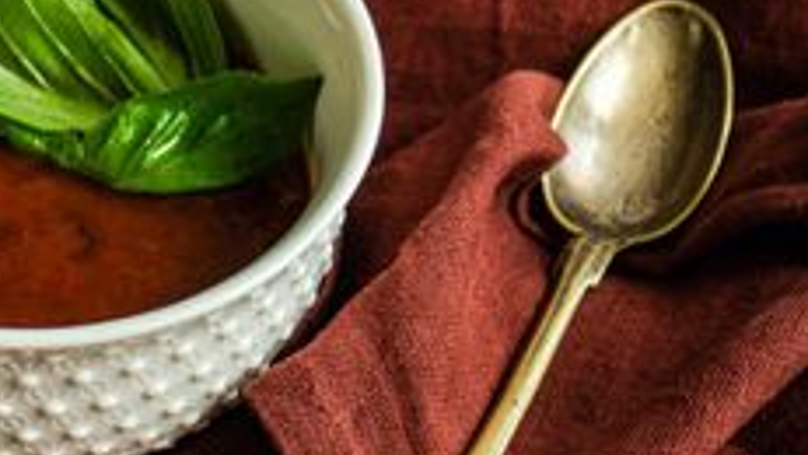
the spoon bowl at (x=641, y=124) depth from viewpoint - 589 millimeters
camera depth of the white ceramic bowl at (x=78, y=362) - 513 millimeters
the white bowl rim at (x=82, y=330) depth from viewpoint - 507 millimeters
